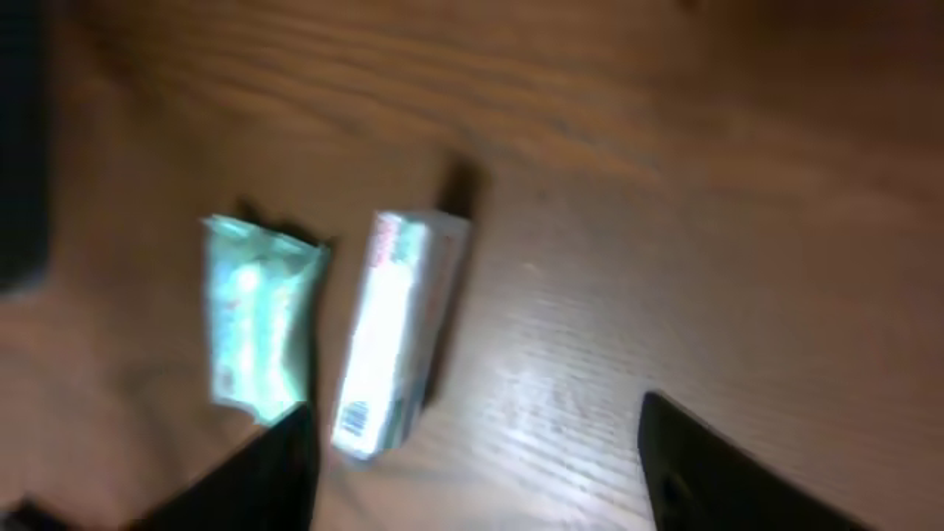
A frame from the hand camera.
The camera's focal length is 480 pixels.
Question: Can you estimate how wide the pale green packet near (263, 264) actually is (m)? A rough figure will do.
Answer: 0.06

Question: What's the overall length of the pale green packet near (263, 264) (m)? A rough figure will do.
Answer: 0.11

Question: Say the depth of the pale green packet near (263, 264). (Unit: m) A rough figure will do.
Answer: 0.27

